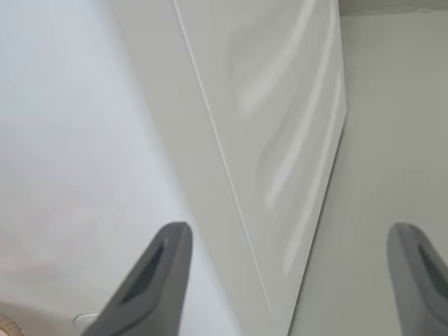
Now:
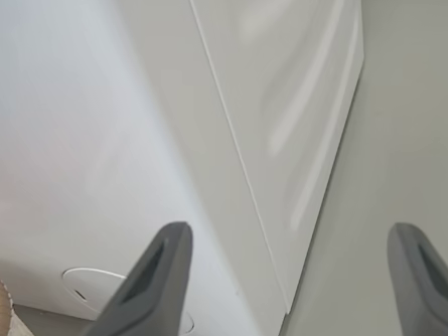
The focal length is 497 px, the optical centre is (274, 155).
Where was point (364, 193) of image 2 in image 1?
[350, 238]
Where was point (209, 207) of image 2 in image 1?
[214, 259]
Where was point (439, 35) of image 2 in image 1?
[416, 88]
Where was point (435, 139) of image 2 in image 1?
[414, 186]
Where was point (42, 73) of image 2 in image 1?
[79, 153]
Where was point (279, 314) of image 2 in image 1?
out of view
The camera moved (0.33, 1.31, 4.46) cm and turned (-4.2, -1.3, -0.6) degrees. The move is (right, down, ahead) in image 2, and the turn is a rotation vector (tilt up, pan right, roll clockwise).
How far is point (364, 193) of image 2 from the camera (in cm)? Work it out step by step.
Same point in image 1: (350, 238)
Lens distortion: small
Corrected for the turn = (350, 238) rotated by (4.2, 1.3, 0.6) degrees = (360, 202)
Disparity in y = 202 − 193 = 9 px, too small to triangulate
Estimated depth ≈ 48.2 cm
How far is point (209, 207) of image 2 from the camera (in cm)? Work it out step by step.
Same point in image 1: (214, 259)
Lens distortion: small
Corrected for the turn = (214, 259) rotated by (4.2, 1.3, 0.6) degrees = (225, 221)
Disparity in x = 225 − 209 = 16 px
Pixels from centre = 225 − 274 = -49 px
Depth = (focal length × move right − pixels from centre × move ahead) ÷ disparity = (497 × 0.33 − (-49) × 4.46) ÷ 16 = (164.01 − (-218.54)) ÷ 16 = 382.55 ÷ 16 = 23.9 cm
